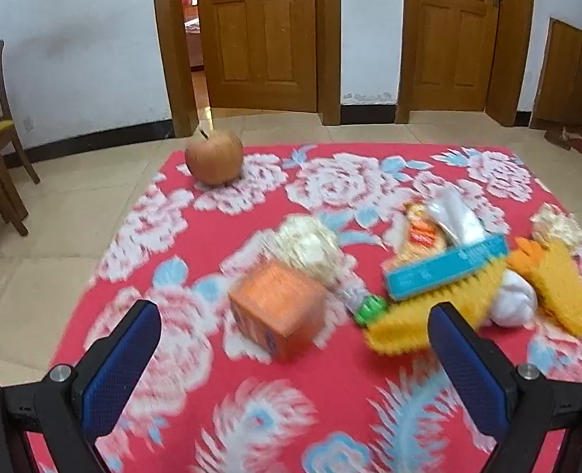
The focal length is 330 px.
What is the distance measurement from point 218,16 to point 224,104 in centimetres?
63.5

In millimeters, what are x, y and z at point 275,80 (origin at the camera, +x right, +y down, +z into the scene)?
(-99, -983, 1893)

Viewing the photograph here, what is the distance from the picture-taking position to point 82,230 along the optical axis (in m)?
1.216

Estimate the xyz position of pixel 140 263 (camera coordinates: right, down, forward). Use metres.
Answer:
(-0.144, 0.028, 0.287)

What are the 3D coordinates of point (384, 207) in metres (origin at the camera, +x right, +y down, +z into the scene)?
(0.099, -0.030, 0.336)

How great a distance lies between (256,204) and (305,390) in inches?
8.35

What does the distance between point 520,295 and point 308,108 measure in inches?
77.49

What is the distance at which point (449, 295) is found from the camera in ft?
0.568

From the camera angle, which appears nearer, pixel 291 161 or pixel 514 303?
pixel 514 303

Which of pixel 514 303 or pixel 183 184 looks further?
pixel 183 184

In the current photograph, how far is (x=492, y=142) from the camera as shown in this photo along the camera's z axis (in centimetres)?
165.2

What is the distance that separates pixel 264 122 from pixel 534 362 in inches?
75.45

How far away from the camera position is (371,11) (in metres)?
1.376

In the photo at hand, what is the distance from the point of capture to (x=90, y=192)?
4.703 ft

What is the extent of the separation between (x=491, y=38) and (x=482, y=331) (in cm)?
242.1

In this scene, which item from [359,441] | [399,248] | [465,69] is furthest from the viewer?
[465,69]

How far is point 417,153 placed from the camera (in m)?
0.424

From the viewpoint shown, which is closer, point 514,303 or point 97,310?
point 514,303

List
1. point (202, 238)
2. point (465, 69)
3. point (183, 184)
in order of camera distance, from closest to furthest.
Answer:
point (202, 238) → point (183, 184) → point (465, 69)

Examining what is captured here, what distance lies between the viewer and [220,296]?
258 mm

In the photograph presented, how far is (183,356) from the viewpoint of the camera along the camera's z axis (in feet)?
0.705

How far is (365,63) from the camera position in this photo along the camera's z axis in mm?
1585

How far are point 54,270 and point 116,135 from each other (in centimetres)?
104.7
